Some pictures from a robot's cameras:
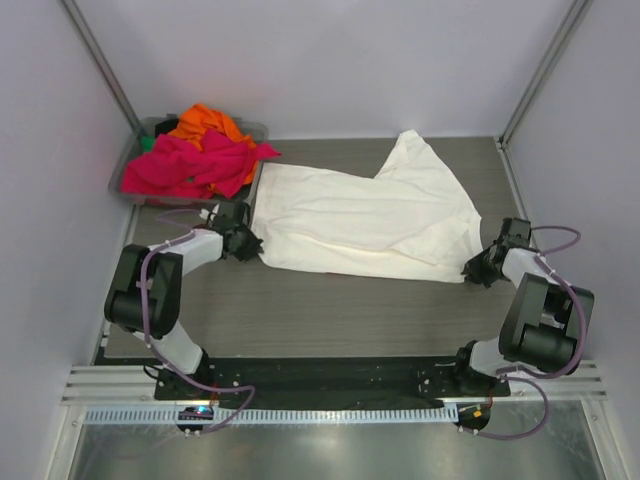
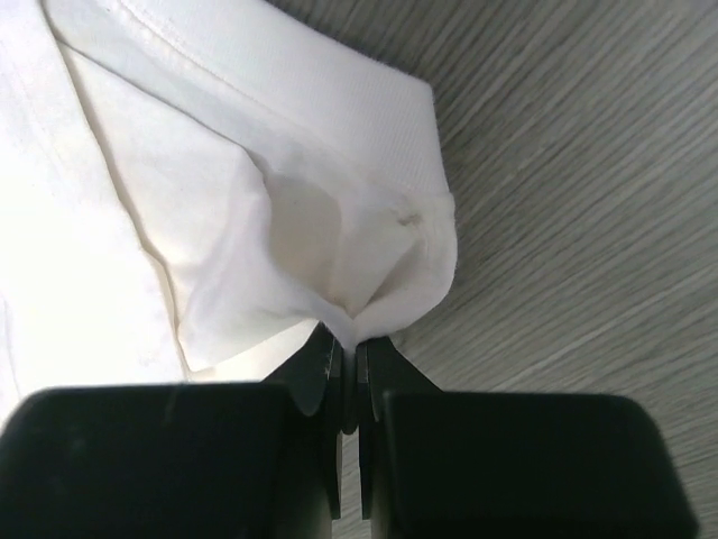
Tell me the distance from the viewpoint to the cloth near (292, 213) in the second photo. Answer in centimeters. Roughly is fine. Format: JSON {"value_cm": 14}
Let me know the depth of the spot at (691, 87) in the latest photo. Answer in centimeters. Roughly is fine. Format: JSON {"value_cm": 9}
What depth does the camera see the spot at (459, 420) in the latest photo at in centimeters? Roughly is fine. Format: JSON {"value_cm": 3}
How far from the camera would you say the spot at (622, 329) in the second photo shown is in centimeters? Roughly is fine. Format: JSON {"value_cm": 12}
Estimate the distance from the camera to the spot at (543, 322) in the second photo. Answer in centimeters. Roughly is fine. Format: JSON {"value_cm": 13}
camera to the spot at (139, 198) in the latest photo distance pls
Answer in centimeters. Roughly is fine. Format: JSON {"value_cm": 16}
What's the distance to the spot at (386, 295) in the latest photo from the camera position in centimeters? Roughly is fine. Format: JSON {"value_cm": 14}
